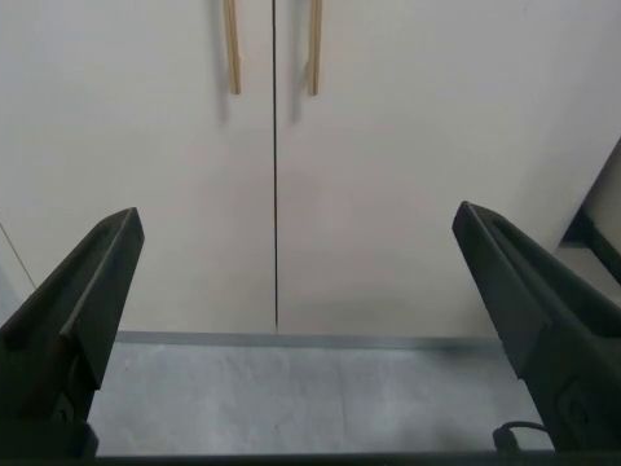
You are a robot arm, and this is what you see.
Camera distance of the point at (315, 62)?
Approx. 410 millimetres.

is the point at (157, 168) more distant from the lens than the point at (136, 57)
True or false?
True.

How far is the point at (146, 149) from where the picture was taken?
Approx. 482 millimetres.

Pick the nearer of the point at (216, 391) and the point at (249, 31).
The point at (249, 31).

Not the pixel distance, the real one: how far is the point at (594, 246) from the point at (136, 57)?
Approx. 598 millimetres.

